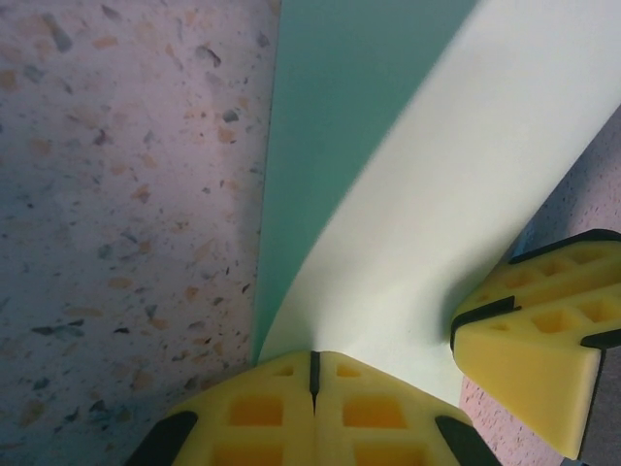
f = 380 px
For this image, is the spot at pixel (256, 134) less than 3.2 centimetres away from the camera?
No.

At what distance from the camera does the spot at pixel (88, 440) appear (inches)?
It's about 2.6 inches away.

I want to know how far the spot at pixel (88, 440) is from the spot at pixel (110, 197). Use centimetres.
4.3 centimetres

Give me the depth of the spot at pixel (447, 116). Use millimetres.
That's 94 millimetres.

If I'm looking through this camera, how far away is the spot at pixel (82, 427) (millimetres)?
About 65 millimetres from the camera.

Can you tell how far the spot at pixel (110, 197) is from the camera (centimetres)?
6.0 centimetres or so.

